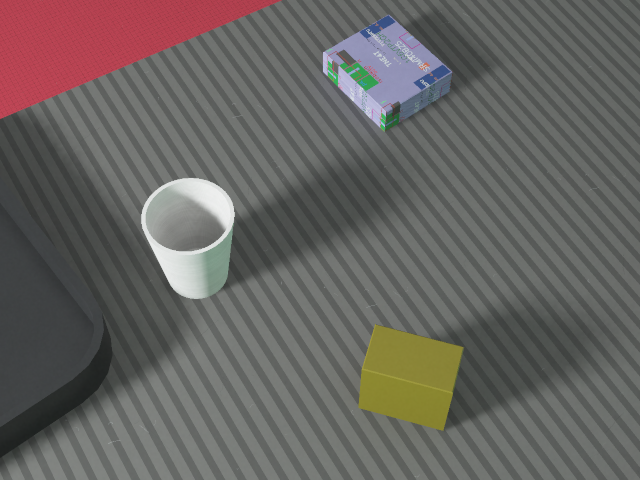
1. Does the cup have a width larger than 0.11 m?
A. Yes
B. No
B
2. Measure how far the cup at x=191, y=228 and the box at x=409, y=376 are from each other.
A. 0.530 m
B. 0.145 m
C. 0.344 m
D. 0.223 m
D
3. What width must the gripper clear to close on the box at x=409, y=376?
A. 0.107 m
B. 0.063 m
B
